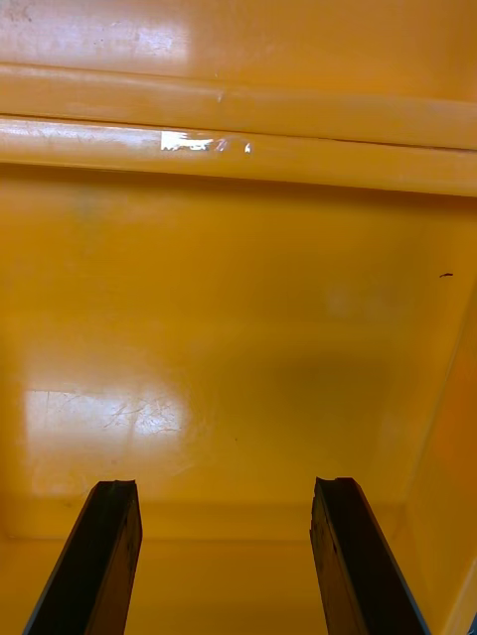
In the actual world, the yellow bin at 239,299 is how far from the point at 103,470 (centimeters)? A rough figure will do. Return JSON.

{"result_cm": 16}

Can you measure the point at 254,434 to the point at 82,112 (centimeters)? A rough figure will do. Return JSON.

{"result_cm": 21}

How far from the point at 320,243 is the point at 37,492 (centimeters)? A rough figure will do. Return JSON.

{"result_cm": 25}

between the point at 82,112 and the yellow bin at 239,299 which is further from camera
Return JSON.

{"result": "yellow bin at 239,299"}

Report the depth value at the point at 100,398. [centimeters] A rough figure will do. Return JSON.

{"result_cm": 25}

